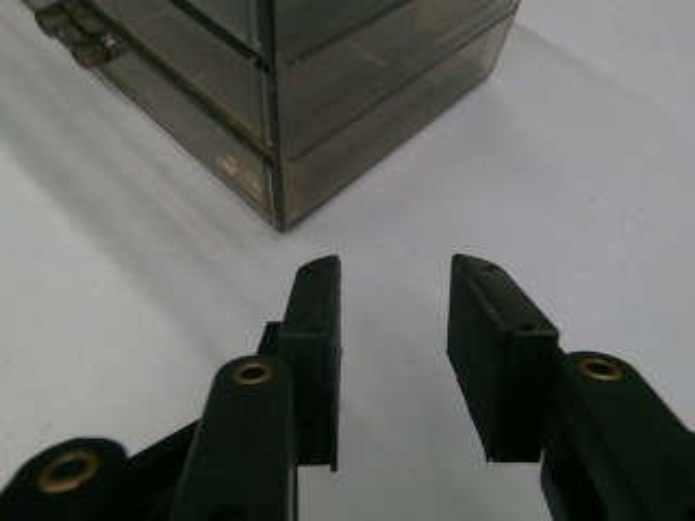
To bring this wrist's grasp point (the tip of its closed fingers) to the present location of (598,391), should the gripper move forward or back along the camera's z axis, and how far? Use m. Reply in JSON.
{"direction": "back", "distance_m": 0.049}

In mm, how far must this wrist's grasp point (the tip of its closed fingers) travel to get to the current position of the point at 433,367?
51

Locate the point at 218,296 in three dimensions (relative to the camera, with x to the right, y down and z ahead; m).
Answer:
(-0.043, 0.012, 0.157)

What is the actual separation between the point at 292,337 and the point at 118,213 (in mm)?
125

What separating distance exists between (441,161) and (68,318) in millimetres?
148

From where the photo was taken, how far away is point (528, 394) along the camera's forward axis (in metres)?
0.074

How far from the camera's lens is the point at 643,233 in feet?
0.610

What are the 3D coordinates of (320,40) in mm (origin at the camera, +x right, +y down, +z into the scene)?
(-7, -56, 119)

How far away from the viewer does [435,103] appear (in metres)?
0.196

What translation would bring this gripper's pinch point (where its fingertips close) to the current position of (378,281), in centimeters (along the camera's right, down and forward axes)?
(0.0, 0.1, 5.3)

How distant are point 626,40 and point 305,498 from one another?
276 mm

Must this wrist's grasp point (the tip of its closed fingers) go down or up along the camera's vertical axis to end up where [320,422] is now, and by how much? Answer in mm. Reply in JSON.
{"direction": "down", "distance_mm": 19}

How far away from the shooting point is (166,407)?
138 millimetres

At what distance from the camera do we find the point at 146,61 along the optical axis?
161 millimetres

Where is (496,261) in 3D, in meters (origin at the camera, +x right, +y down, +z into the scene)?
(0.055, 0.000, 0.174)

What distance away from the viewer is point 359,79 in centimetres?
14.3

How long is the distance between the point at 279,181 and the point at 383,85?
0.048 meters

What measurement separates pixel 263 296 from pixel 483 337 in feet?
0.306

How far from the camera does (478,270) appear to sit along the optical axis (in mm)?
92

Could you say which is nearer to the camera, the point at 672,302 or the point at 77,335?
the point at 77,335

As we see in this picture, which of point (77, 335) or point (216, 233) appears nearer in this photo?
point (77, 335)

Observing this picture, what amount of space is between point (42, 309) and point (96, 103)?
92 mm

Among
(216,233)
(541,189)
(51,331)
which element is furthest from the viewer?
(541,189)

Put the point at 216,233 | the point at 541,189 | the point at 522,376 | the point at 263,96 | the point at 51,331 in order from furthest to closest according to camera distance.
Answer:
the point at 541,189
the point at 216,233
the point at 51,331
the point at 263,96
the point at 522,376

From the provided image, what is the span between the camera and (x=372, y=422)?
141 mm

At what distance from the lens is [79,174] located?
0.176 m

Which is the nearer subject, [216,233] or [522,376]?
[522,376]
